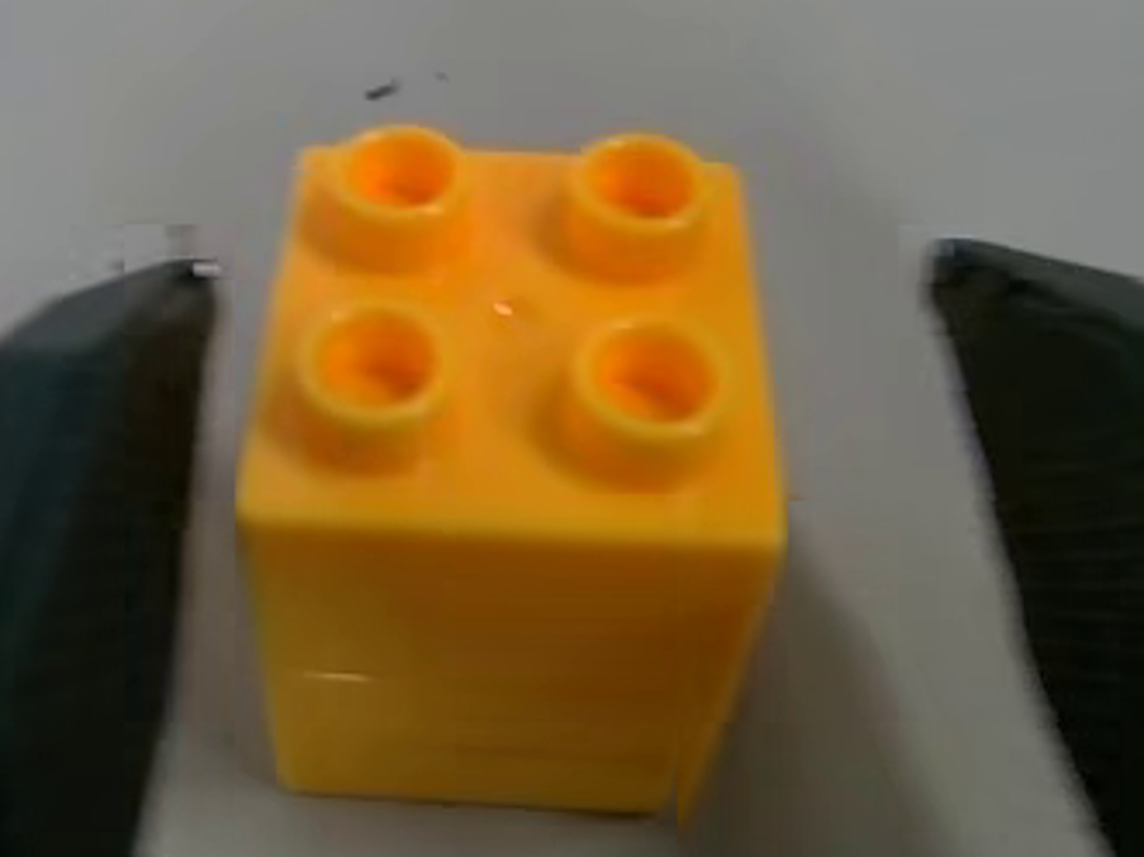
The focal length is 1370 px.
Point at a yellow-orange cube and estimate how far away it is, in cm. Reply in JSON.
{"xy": [513, 516], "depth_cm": 7.6}
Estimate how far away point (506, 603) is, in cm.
8.0
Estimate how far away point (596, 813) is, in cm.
9.5
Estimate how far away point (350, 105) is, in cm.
13.9
